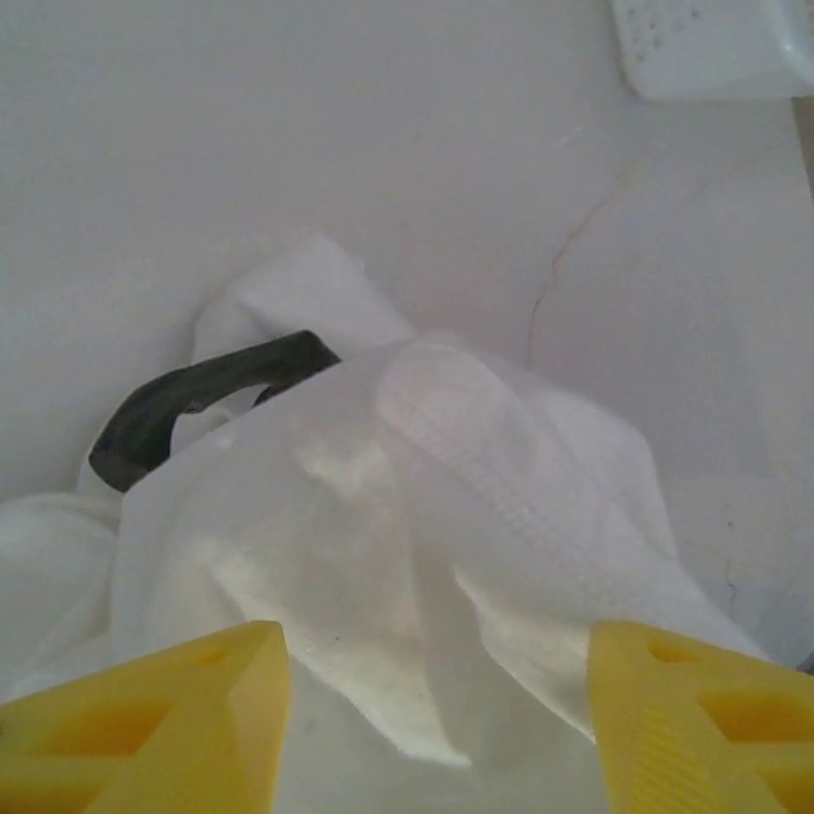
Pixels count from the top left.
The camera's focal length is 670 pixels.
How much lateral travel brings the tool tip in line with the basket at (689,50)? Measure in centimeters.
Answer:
right 12.4 centimeters
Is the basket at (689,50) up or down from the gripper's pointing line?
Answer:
up
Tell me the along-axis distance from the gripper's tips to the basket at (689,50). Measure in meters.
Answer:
about 0.300 meters
